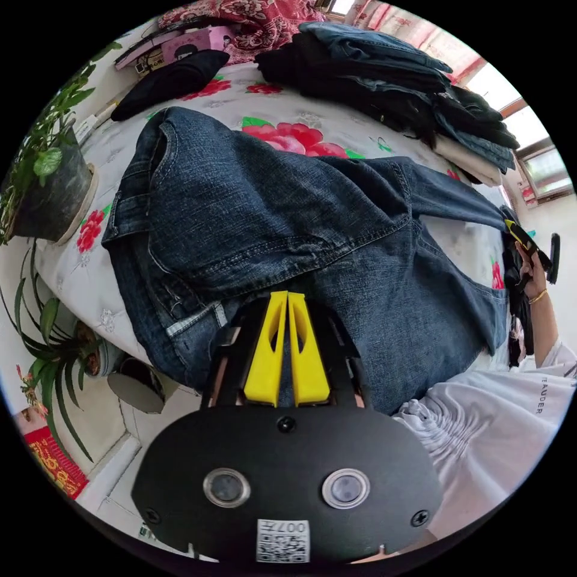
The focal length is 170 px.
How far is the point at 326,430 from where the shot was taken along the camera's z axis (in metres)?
0.04

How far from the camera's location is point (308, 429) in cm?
4.5

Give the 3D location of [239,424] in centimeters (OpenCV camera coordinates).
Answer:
(-1.7, 4.4, 4.5)

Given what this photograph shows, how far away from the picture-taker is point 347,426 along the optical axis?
45 mm

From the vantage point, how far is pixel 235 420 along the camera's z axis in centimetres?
4.7

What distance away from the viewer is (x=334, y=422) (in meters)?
0.05

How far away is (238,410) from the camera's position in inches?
1.95

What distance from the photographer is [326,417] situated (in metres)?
0.05

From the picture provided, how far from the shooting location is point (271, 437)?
0.04m

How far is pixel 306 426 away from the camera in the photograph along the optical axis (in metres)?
0.05
